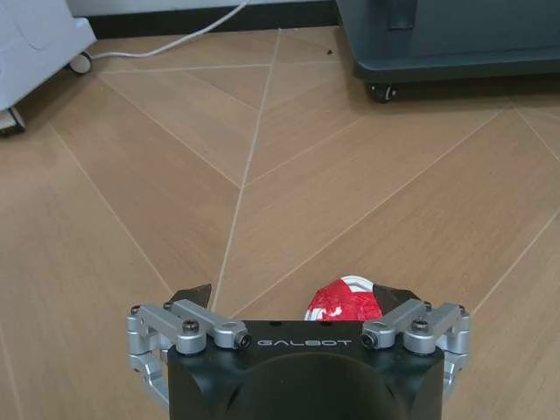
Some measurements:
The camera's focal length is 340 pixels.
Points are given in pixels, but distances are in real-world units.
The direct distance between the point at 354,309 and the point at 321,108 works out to 393 mm.
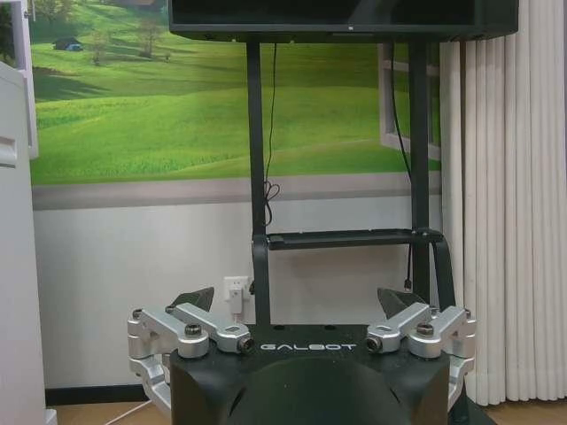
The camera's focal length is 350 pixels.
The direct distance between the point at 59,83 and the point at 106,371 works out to 1011 mm.
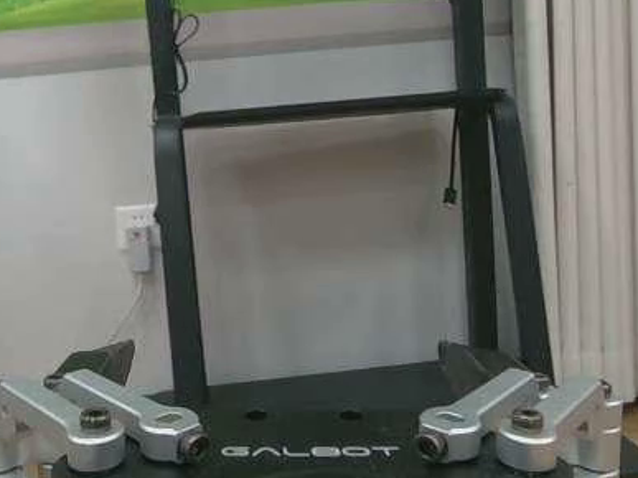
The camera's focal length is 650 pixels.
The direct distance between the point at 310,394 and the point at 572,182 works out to 582 mm.
